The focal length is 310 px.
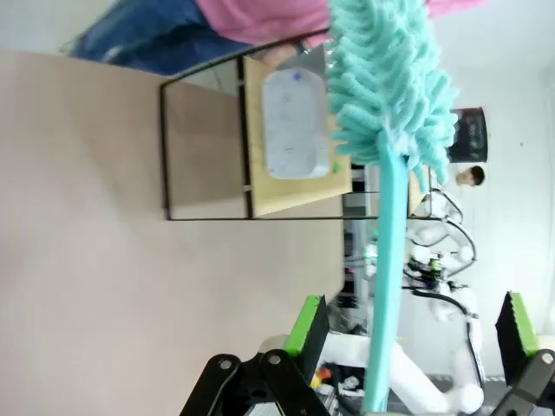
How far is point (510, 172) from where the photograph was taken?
229.2 centimetres

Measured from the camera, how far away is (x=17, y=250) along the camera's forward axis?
0.847 feet

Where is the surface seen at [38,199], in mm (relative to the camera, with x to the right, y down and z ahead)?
(-290, -29, 290)

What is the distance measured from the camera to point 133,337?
1.476 ft

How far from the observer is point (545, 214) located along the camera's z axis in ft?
7.364

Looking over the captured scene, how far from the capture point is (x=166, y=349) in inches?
21.19

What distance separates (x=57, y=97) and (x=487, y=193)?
9.672 ft

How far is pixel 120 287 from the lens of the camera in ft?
1.424

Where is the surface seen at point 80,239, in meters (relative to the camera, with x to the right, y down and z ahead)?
(-0.275, 0.021, 0.361)

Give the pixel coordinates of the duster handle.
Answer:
[382,286]

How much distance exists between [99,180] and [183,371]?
0.419 meters

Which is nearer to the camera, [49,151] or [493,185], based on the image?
[49,151]

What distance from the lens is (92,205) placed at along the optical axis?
38.7cm

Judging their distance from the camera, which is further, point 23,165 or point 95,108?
point 95,108

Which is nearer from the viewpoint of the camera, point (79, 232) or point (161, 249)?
point (79, 232)

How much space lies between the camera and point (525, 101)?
214.3 cm

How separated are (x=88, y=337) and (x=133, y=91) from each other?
15.67 inches

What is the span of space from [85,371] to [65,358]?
4.2 cm
